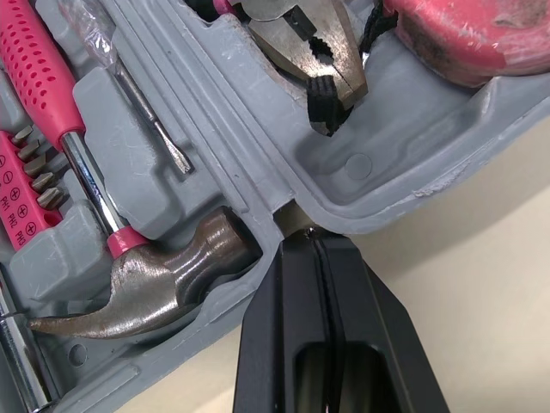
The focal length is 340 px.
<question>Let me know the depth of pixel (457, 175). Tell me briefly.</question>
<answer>Measured from the camera, pixel (457, 175) is 3.2in away.</answer>
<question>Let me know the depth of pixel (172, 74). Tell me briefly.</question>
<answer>Measured from the camera, pixel (172, 74) is 4.3in away.</answer>
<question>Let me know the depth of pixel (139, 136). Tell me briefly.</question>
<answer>Measured from the camera, pixel (139, 136) is 4.4in away.</answer>
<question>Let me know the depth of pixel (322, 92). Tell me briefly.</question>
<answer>Measured from the camera, pixel (322, 92) is 3.1in away.</answer>
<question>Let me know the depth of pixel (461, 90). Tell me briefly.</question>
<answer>Measured from the camera, pixel (461, 90) is 3.9in away.</answer>
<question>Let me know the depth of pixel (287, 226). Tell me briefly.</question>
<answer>Measured from the camera, pixel (287, 226) is 4.1in away.</answer>
